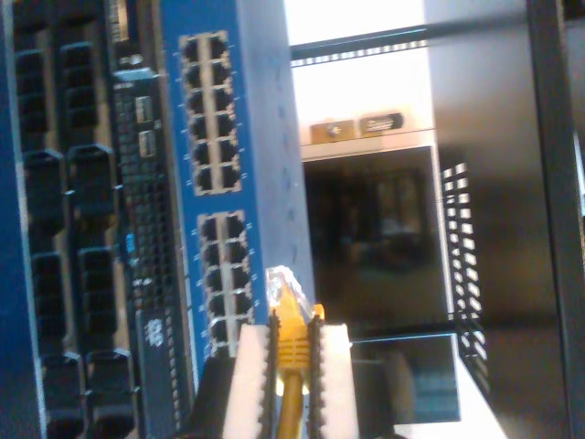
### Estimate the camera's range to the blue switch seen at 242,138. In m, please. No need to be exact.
0.31

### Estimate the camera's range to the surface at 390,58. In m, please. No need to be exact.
1.02

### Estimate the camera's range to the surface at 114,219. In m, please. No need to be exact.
0.30

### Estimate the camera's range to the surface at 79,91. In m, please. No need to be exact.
0.30

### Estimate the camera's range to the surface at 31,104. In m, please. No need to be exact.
0.30

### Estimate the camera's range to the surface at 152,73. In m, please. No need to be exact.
0.30

